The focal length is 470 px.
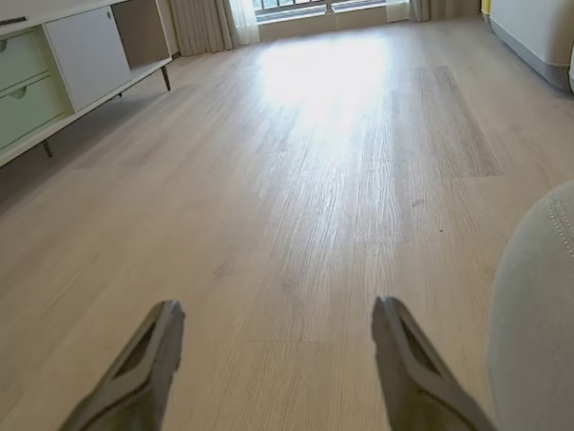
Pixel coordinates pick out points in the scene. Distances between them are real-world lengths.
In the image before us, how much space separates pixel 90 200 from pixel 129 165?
266mm

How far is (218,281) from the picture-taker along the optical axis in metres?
0.965

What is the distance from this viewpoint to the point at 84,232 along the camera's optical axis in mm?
1261

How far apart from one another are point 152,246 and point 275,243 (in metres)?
0.308

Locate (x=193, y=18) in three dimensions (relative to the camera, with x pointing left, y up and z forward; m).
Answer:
(0.644, 1.351, 3.278)

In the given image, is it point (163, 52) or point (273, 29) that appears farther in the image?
point (273, 29)

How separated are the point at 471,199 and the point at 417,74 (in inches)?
43.82

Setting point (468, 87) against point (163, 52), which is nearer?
point (468, 87)

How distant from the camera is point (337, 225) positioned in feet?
3.563

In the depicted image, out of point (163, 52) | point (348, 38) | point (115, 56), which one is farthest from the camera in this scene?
point (348, 38)

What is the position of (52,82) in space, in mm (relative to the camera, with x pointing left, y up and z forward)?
(825, 468, 1650)

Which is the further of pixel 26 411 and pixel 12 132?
pixel 12 132

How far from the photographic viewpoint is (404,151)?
54.26 inches

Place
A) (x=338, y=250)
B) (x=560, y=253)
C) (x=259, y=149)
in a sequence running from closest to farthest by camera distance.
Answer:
(x=560, y=253) < (x=338, y=250) < (x=259, y=149)

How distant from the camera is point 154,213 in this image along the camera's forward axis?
129.7 cm

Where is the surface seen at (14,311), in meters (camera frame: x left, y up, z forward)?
(0.589, -0.208, 0.991)

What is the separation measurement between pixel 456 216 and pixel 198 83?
1946 mm

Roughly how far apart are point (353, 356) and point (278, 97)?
5.052 feet

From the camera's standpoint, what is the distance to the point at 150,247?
1126mm

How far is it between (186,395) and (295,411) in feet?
0.572

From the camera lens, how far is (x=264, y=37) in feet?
11.142

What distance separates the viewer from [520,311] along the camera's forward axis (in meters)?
0.427

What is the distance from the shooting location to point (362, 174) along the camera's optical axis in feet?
4.254
